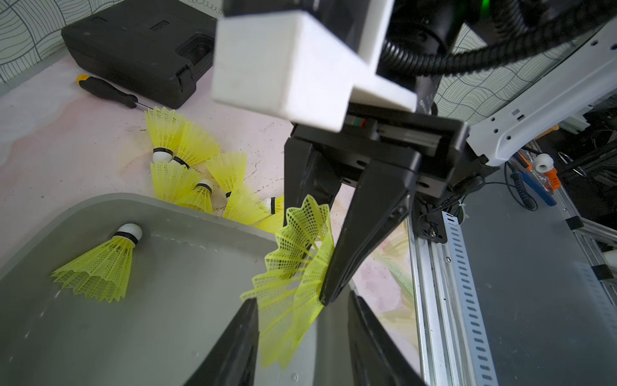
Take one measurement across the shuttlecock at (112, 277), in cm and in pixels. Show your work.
Actual size ≈ 5.7 cm
Edges: (93, 248), (124, 295)
Size in pixels = √((124 - 93)² + (295 - 248)²) = 56 px
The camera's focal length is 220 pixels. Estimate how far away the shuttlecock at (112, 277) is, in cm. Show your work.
Depth = focal length · actual size / size in pixels = 220 · 5.7 / 56 = 22.4 cm
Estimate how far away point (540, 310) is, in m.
0.423
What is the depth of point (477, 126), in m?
0.339
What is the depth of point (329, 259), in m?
0.119
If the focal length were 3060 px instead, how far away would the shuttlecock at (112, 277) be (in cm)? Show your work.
Depth = focal length · actual size / size in pixels = 3060 · 5.7 / 56 = 311.5 cm
